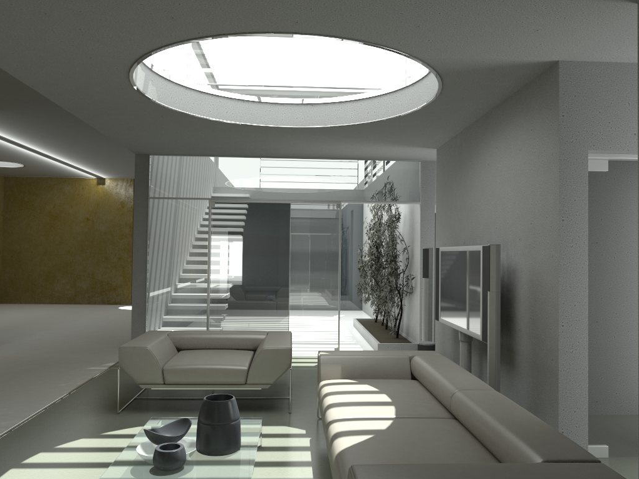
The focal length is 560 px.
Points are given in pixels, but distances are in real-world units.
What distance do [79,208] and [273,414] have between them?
37.9ft

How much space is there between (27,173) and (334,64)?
11.8 meters

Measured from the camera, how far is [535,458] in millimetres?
2235

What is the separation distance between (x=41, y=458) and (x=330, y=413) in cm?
197

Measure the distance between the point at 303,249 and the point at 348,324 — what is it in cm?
392

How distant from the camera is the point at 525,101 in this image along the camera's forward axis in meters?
4.25

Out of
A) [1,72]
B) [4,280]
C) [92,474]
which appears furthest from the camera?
[4,280]

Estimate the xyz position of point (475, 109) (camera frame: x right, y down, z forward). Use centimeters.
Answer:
(140, -117, 501)

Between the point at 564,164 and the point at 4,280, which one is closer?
the point at 564,164

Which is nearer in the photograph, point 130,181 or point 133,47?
point 133,47

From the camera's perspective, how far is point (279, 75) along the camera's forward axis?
496 centimetres

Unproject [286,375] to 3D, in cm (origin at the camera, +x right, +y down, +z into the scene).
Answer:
(-37, 154, 631)

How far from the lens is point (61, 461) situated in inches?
143

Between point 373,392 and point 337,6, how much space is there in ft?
8.12

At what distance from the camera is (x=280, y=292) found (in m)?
7.51

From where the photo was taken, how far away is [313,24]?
319cm

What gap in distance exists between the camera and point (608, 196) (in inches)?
153

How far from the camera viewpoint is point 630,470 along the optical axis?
11.8ft

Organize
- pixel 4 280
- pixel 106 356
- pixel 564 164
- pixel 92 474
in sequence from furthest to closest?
pixel 4 280
pixel 106 356
pixel 564 164
pixel 92 474

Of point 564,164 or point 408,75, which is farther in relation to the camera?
point 408,75

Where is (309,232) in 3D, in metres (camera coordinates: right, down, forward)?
(-0.13, -0.09, 7.55)

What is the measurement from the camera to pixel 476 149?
5374mm

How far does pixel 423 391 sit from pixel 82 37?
323cm
